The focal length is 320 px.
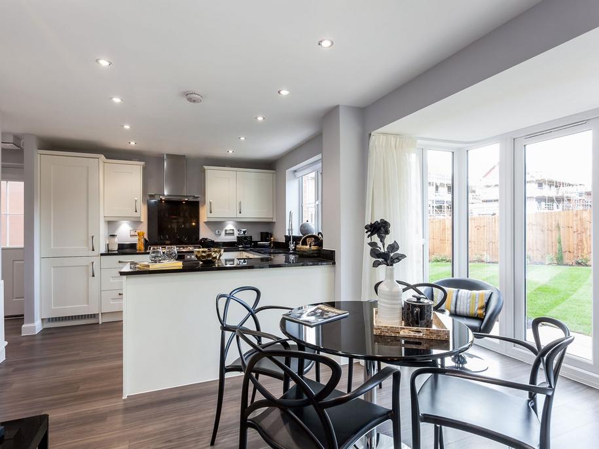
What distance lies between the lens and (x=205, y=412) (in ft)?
7.40

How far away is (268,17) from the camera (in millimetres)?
1842

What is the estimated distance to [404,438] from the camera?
1978 millimetres

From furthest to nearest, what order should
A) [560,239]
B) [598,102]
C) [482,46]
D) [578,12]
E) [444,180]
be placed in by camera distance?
[444,180] → [560,239] → [598,102] → [482,46] → [578,12]

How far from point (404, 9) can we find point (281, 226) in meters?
4.08

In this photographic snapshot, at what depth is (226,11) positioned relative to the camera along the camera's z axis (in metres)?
1.78

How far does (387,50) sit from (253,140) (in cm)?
265

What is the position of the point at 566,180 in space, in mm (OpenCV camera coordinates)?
(2372, -387, 2885)

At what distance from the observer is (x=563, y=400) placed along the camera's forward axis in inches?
94.9

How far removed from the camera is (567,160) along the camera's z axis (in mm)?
2875

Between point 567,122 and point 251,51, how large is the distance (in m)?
2.73

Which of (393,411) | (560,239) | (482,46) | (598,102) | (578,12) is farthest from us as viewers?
(560,239)

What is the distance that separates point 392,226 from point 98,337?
375 centimetres

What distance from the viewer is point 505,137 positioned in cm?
329

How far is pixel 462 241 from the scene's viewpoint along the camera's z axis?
3.79 metres

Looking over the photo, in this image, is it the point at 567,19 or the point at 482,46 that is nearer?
the point at 567,19

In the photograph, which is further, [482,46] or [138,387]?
[138,387]

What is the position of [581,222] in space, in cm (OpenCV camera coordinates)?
(242, -1, 279)

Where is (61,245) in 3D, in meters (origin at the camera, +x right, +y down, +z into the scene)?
(-3.26, 0.28, 4.31)

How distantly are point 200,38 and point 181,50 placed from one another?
0.69ft

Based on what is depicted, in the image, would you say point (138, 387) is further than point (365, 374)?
Yes

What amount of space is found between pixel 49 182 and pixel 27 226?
2.09 ft

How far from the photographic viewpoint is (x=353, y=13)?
5.95 ft
